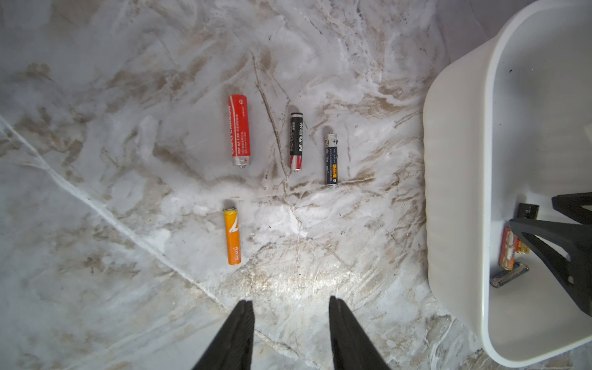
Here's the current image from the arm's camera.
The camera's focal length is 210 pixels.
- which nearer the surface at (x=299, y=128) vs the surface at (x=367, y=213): The surface at (x=299, y=128)
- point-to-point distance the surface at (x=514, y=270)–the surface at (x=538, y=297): 2.9 cm
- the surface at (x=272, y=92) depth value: 16.4 cm
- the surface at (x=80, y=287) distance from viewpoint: 15.7 cm
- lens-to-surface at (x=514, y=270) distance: 22.9 cm
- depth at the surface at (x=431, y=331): 22.8 cm
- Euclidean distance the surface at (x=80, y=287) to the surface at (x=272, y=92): 20.3 cm
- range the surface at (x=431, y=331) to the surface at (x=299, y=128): 24.9 cm
